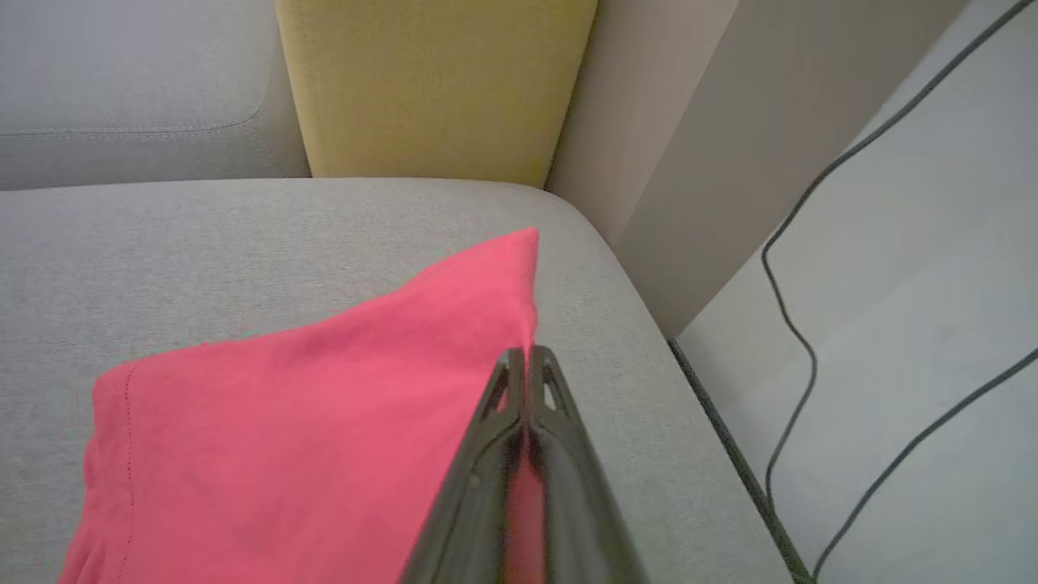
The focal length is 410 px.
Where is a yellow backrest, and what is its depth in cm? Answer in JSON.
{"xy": [438, 81], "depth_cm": 42.3}
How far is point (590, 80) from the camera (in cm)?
46.4
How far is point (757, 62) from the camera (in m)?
0.350
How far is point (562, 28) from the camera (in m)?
0.425
